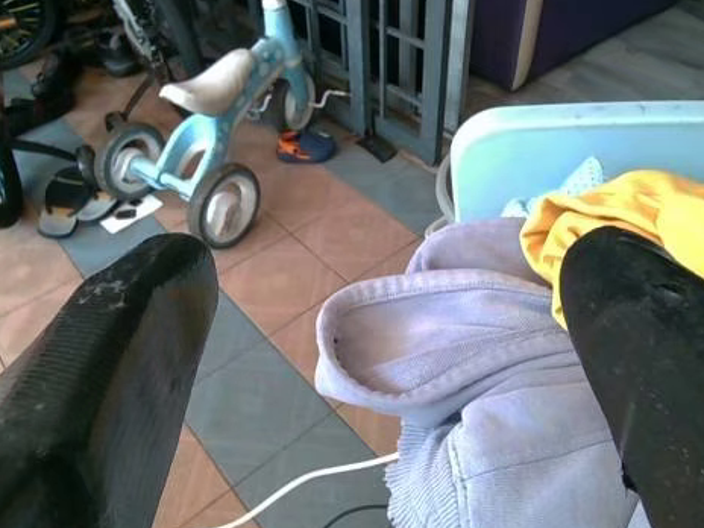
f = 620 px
Tell me how far into the scene the point at (598, 439) sits, measured from the camera.
21.2 centimeters

So is the point at (381, 17) further from the camera than 40 centimeters, would you say? Yes or no?
yes

Quick check: how far is the point at (381, 17) from the point at (210, 184)?
41.5 centimeters

